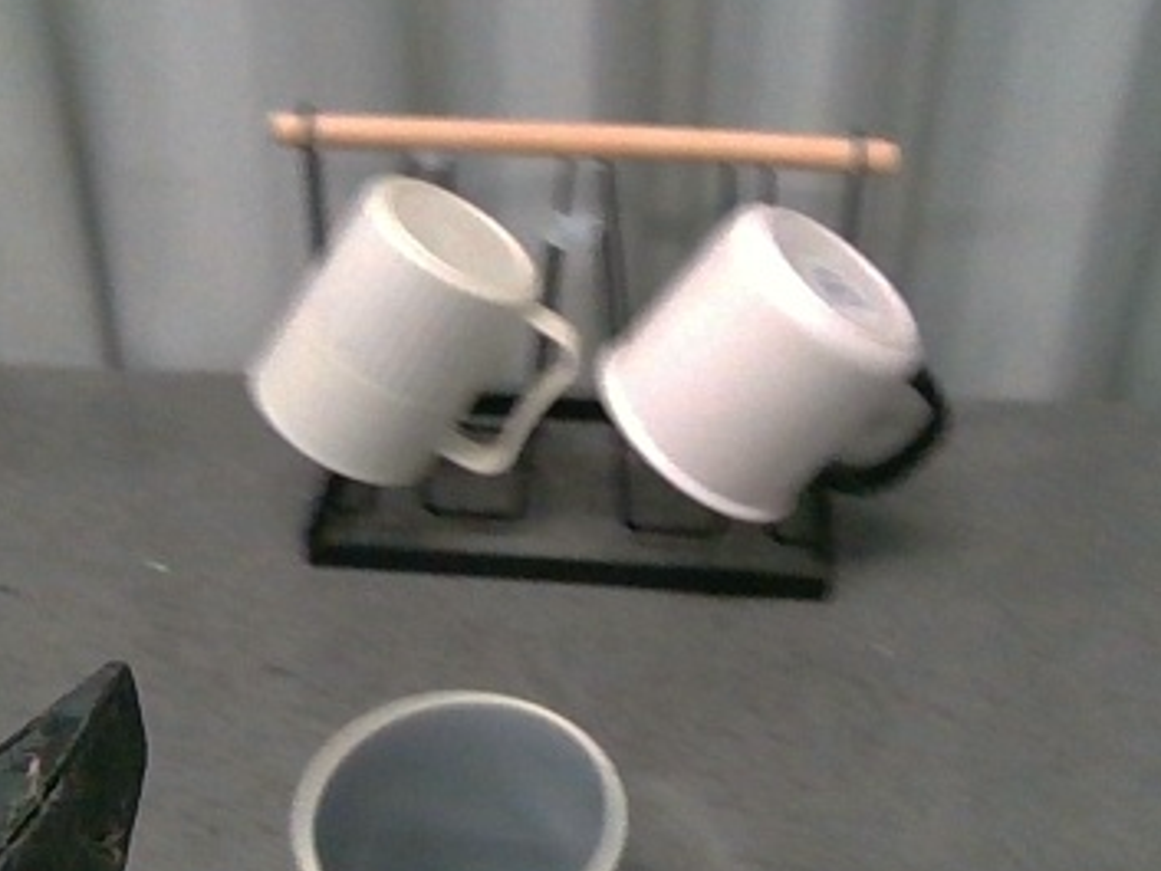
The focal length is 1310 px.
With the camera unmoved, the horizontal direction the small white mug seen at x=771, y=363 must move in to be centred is left.
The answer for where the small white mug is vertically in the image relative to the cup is up.
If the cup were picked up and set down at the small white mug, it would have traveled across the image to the right.
